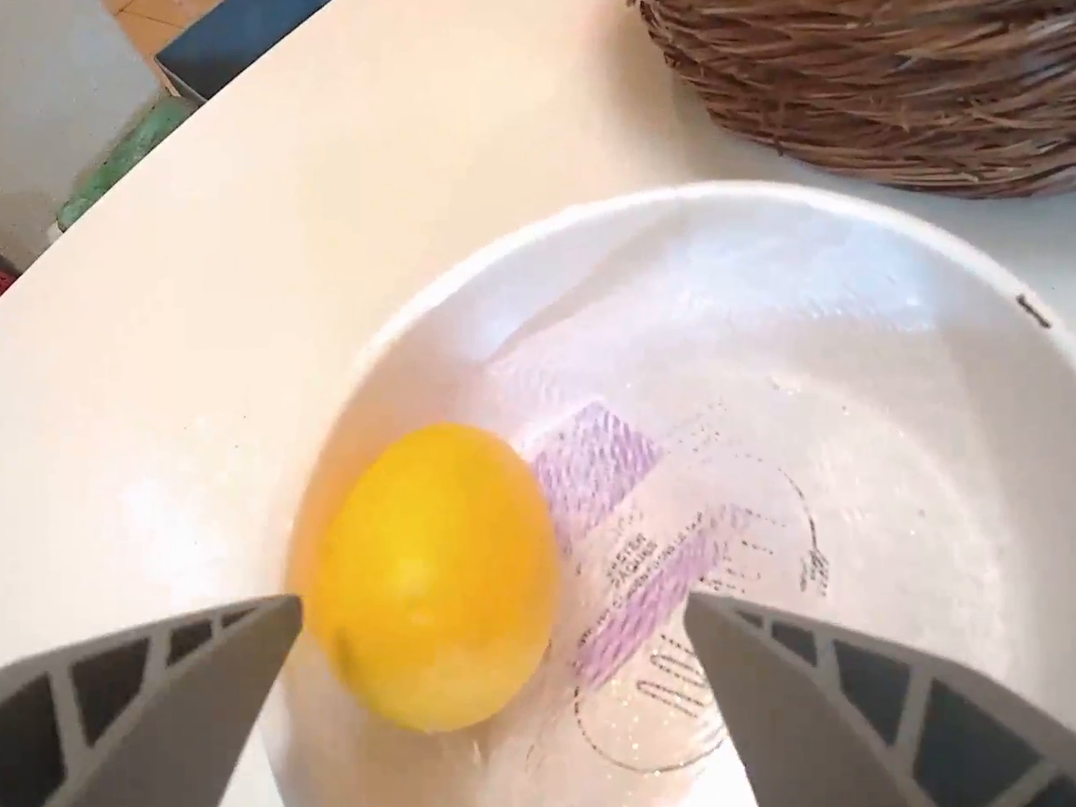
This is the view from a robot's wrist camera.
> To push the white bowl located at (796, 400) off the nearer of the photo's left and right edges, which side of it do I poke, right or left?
Left
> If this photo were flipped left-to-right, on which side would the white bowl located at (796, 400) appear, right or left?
Left
